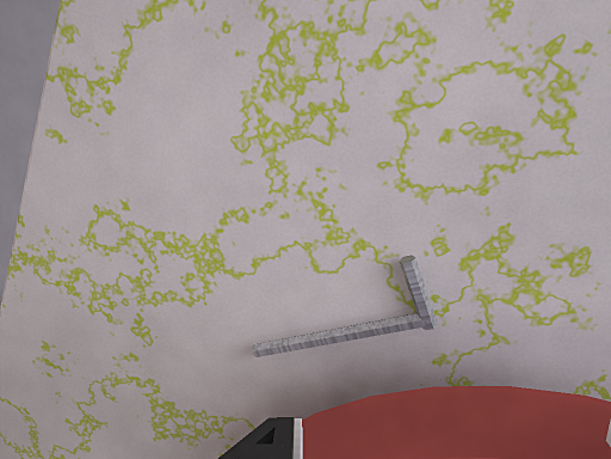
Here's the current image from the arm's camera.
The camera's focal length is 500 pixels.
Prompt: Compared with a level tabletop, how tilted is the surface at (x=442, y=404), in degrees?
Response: 24°.

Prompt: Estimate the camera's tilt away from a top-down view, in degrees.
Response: 27°.

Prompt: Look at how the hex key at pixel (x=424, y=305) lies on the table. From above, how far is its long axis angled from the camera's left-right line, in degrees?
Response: 21°.

